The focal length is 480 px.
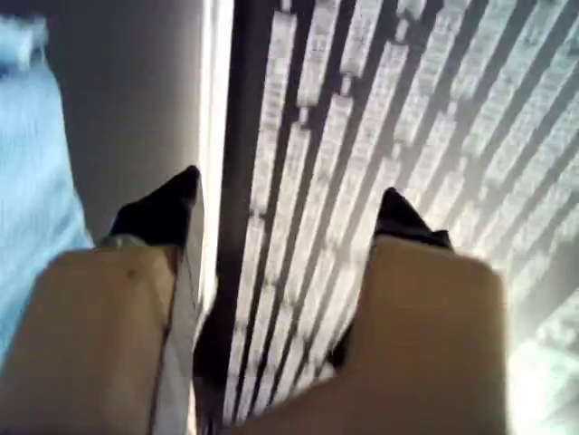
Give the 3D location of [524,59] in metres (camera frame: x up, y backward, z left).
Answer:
(0.177, -0.507, -0.277)

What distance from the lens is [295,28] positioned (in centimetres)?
54.1

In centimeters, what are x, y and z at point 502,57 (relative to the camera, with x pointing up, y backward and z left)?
(18.0, -51.1, -25.5)

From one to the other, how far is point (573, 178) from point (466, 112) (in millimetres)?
168

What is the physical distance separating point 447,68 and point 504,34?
0.211 ft

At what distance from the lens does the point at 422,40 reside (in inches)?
20.38

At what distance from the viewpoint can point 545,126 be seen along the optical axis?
556mm

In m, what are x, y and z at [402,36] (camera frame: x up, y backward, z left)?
(0.206, -0.520, -0.148)

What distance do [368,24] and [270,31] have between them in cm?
11.2

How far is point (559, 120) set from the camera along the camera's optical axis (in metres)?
0.546

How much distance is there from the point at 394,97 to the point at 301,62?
4.75 inches

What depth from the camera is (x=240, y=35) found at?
1.843 feet

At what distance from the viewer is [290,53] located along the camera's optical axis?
566 mm

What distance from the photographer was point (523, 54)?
0.504 meters

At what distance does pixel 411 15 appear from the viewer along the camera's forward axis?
0.502m

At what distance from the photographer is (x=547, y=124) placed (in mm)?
554

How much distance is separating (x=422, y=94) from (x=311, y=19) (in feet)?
0.522

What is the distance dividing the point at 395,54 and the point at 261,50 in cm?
15.8
